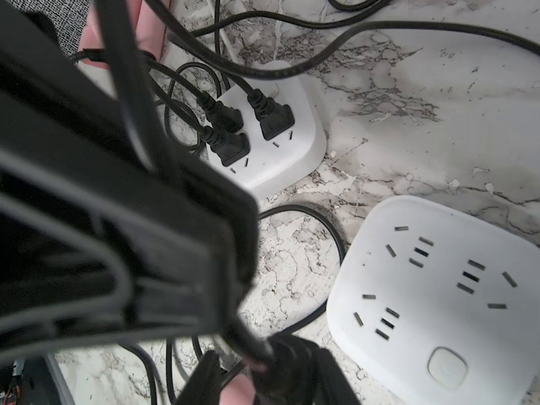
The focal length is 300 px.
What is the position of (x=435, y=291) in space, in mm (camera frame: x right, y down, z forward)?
(89, 45, 166)

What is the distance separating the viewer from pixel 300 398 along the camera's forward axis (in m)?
0.09

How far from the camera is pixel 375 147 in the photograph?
229mm

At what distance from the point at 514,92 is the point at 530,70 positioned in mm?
16

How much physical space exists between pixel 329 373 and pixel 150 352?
25.7 centimetres

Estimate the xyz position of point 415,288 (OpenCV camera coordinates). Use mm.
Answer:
(81, 44, 170)

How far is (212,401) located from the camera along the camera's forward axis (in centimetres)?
8.6

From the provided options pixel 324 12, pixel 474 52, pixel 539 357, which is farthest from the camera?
pixel 324 12

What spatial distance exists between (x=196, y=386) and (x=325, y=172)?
0.623 feet

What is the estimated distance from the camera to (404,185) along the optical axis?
21.4 centimetres

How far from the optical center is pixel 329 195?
0.24 metres

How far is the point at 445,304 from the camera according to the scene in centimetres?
16.2

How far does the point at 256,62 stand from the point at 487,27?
193 mm

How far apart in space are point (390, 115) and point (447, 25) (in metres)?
0.07

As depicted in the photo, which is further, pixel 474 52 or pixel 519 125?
pixel 474 52

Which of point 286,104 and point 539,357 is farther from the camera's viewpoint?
point 286,104

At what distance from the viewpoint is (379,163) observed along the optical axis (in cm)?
22.5

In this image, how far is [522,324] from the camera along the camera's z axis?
5.74 inches

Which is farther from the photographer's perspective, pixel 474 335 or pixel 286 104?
pixel 286 104

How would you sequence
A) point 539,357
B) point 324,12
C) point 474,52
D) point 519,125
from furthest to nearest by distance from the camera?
point 324,12, point 474,52, point 519,125, point 539,357

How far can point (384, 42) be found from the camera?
24.6cm

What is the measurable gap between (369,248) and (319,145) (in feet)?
0.28

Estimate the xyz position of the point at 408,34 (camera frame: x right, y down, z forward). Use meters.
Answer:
(0.109, -0.123, 0.237)
